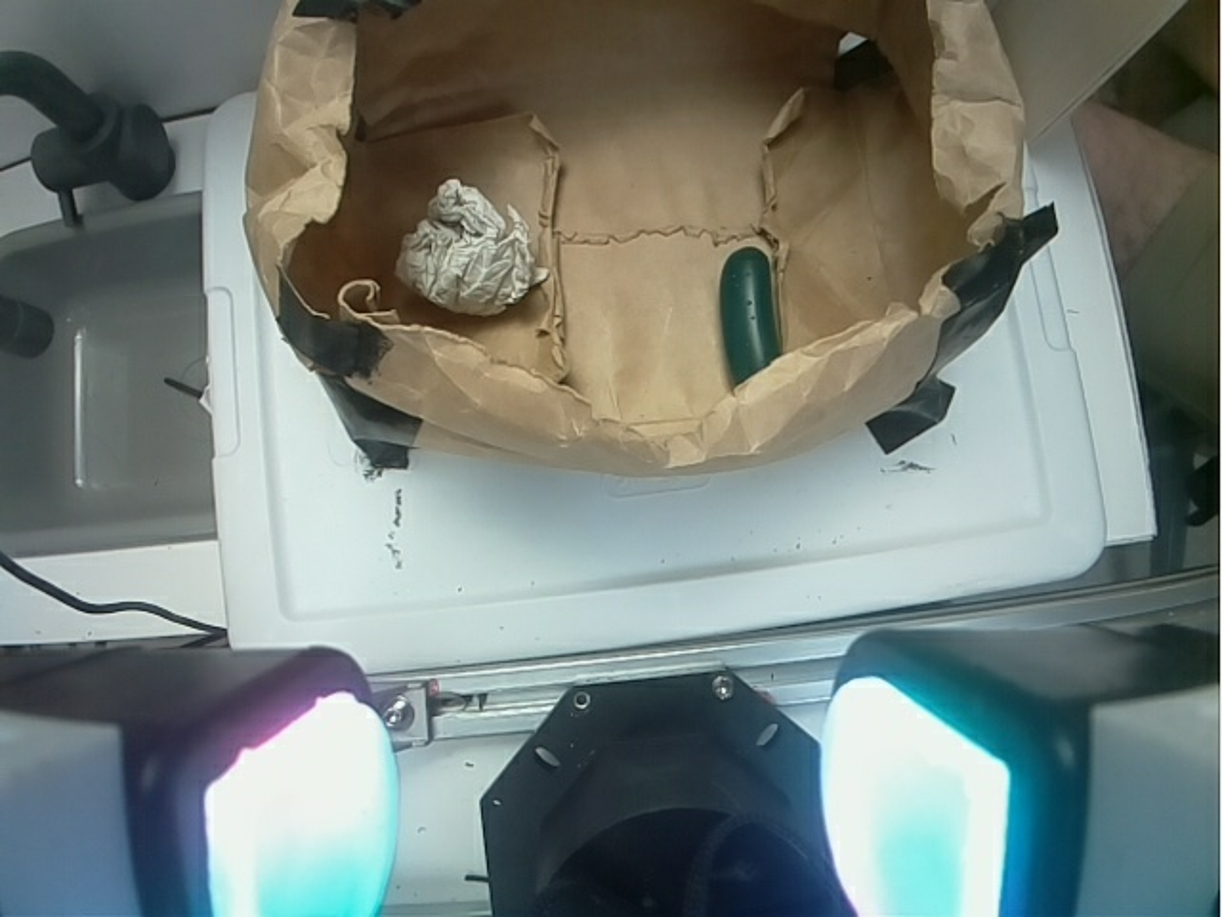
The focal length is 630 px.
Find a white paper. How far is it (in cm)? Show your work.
Position in the image: (468, 247)
Endpoints: (420, 221), (528, 290)
Apparent span = √((528 − 420)² + (290 − 221)²) = 128 px
True span ≈ 5.3 cm
Depth = focal length × true span / apparent span = 630 × 5.3 / 128 = 26.1 cm
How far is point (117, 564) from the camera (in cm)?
30.9
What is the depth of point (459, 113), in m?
0.298
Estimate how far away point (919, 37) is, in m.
0.201
